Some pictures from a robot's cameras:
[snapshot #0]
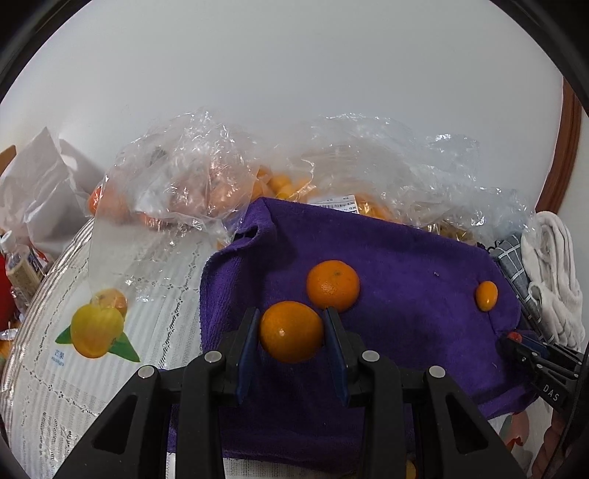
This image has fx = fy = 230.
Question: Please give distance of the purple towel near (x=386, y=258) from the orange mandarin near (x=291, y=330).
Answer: ~0.174 metres

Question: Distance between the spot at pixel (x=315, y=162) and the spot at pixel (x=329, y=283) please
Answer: ~0.144 metres

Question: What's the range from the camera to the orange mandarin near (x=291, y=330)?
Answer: ~0.101 metres

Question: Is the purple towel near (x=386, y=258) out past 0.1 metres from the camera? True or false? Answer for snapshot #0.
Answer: true

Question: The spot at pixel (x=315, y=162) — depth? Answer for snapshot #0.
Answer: ~0.235 metres

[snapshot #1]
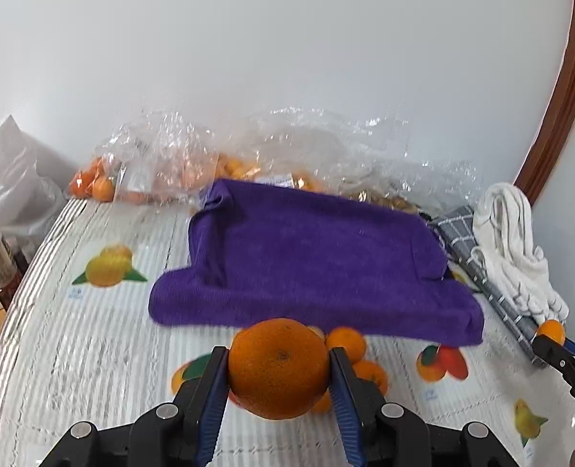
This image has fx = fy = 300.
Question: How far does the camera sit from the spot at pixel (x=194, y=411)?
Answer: ~0.067 metres

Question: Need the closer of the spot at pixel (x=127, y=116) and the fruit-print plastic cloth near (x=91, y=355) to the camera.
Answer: the fruit-print plastic cloth near (x=91, y=355)

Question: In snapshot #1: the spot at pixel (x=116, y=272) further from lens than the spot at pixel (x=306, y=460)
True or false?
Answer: true

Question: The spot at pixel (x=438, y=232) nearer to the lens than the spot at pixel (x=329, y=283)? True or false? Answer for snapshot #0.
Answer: false

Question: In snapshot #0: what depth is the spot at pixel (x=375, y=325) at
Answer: ~0.167 metres

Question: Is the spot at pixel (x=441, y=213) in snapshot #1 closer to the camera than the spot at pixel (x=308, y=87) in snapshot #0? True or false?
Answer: false

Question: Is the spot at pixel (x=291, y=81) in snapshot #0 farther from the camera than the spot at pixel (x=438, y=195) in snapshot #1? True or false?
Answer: false

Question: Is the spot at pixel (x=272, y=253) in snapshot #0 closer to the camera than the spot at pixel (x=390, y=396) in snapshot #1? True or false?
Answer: true

